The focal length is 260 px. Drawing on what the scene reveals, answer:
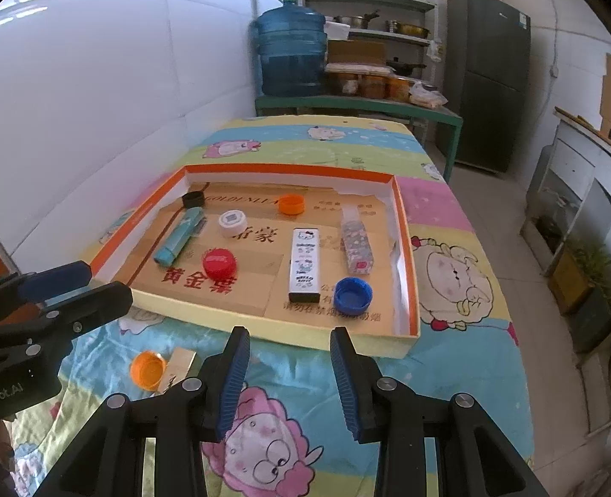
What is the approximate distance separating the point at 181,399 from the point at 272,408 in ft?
0.334

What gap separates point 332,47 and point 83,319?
1157 mm

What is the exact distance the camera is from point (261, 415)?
14.2 cm

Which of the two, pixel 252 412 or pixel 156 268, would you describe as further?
pixel 156 268

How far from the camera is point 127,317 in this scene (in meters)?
0.188

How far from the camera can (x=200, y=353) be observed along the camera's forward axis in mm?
171

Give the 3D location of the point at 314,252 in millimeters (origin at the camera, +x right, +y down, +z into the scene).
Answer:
(8, 3, 232)

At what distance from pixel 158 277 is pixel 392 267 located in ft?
0.744

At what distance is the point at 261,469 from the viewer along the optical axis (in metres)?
0.115

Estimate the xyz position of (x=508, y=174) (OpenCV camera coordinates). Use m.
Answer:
(1.791, -0.679, 1.741)

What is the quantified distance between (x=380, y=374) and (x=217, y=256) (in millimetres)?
184

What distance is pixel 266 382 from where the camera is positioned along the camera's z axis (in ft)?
0.523

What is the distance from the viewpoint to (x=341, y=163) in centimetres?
41.4

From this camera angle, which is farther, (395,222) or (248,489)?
(395,222)

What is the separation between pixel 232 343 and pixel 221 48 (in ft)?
2.607

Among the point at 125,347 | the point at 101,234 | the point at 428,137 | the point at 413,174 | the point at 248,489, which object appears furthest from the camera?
the point at 428,137

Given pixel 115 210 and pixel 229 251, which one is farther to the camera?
pixel 115 210

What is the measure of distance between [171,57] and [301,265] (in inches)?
20.23

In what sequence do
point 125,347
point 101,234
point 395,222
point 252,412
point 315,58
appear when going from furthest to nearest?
point 315,58, point 101,234, point 395,222, point 125,347, point 252,412

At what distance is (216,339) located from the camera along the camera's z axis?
0.596ft

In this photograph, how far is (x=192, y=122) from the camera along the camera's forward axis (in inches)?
20.47

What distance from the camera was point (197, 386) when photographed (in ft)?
0.232

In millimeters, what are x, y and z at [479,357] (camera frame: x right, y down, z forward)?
(143, 84, 165)
